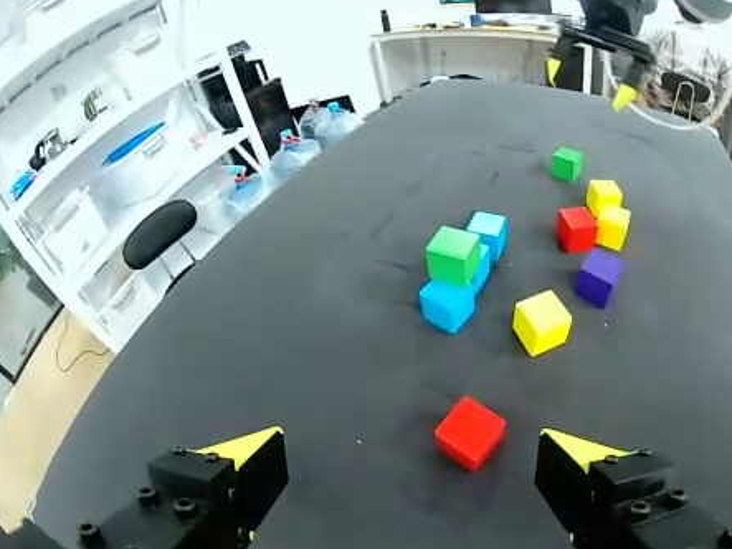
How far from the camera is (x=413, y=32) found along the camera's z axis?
2.294 meters

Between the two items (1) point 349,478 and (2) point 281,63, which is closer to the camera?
(1) point 349,478

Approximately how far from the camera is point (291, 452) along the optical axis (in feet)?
0.721

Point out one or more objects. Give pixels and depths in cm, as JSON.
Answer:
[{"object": "red cube", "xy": [471, 432], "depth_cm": 17.1}]

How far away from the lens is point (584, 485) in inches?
2.36

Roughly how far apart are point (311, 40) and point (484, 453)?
2.835 meters

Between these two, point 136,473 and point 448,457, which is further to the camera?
point 136,473

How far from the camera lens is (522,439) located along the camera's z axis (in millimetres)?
184

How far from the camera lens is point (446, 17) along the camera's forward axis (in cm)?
221.9

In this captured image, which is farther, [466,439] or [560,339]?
[560,339]

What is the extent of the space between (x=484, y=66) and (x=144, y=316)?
3196mm

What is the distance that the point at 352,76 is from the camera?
2.661 metres

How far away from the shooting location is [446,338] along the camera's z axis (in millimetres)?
255

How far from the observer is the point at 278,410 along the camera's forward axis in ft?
0.809

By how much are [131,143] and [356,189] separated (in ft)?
4.542

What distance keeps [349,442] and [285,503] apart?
0.064m

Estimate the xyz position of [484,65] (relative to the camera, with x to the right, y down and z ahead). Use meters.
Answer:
(1.008, -1.947, 2.640)

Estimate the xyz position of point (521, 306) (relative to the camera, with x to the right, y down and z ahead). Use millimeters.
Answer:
(106, 21, 221)
